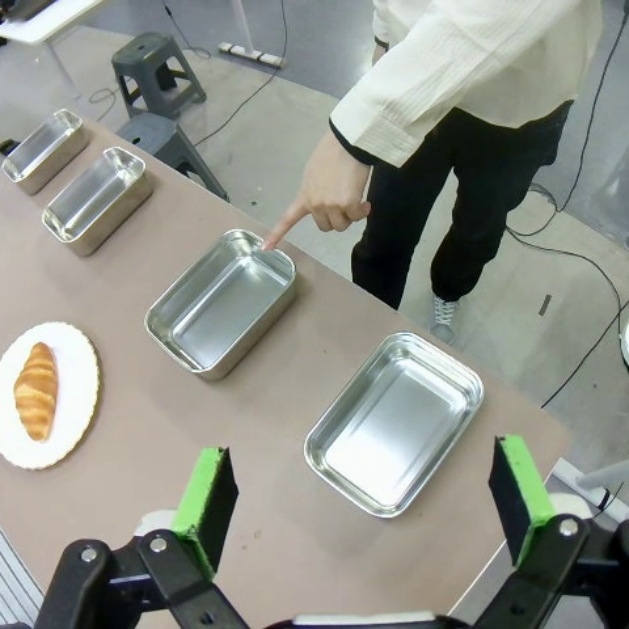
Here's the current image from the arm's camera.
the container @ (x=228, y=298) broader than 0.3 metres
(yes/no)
No.
